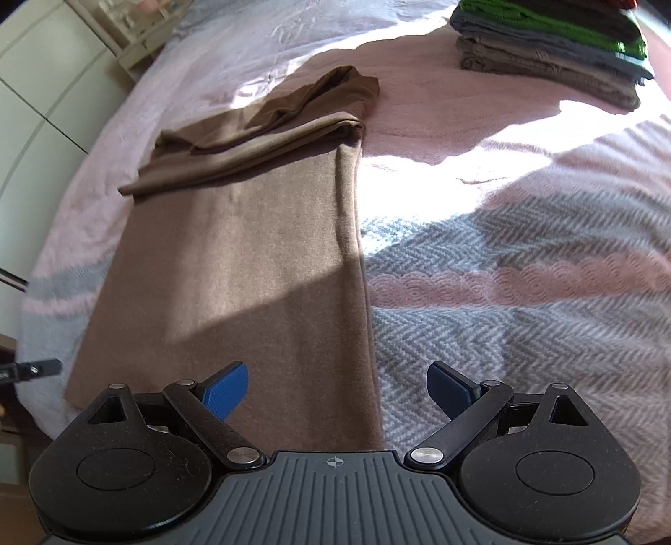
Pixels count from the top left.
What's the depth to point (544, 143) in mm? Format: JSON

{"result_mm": 251}

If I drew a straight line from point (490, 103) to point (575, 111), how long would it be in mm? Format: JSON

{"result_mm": 115}

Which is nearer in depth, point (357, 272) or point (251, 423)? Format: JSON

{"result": "point (251, 423)"}

